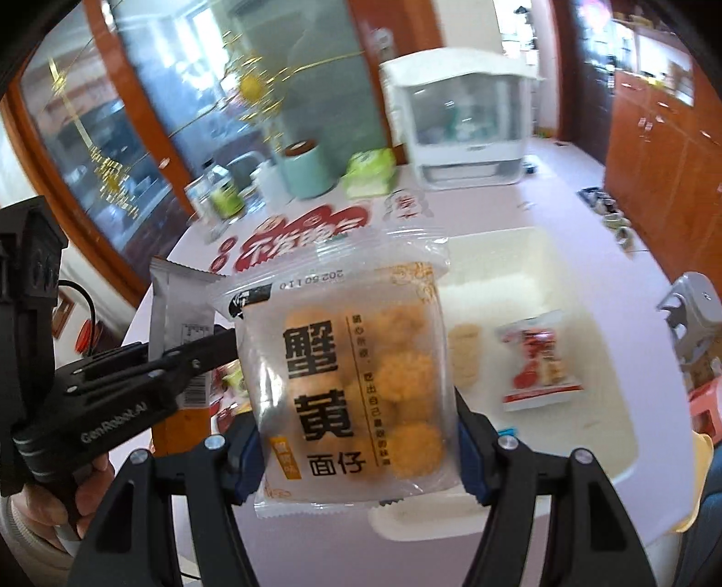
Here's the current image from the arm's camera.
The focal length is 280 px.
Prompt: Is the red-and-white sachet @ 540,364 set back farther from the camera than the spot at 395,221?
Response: No.

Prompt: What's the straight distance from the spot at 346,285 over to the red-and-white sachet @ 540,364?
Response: 245 mm.

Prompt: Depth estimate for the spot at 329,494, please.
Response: 76 mm.

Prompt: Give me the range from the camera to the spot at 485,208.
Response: 481 mm.

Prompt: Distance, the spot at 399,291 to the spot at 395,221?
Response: 453 mm.

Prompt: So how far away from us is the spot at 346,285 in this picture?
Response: 88 mm.

